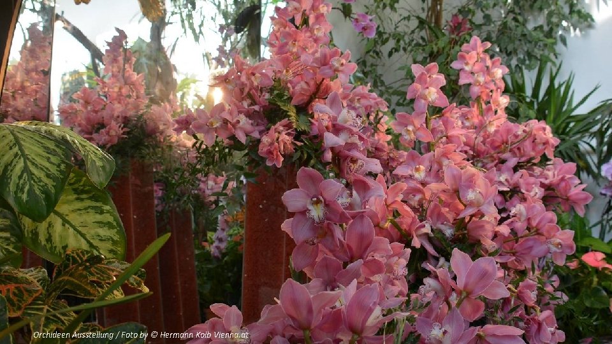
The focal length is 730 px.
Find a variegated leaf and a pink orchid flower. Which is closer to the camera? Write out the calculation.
Variegated leaf: pixel (78, 224), depth ≈ 144.4 cm
Pink orchid flower: pixel (475, 283), depth ≈ 128.5 cm
Comparison: 128.5 < 144.4
Closer to the camera: pink orchid flower
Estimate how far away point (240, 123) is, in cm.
189.5
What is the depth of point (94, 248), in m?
1.437
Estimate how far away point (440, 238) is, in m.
1.654
